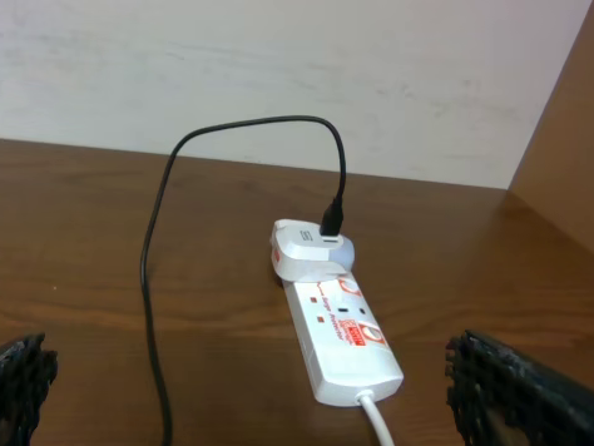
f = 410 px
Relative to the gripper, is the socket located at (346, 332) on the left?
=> No
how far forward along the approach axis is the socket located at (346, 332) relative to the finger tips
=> Roughly 16.9 centimetres
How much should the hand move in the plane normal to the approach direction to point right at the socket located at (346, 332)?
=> 7.7 centimetres right, then 12.8 centimetres down
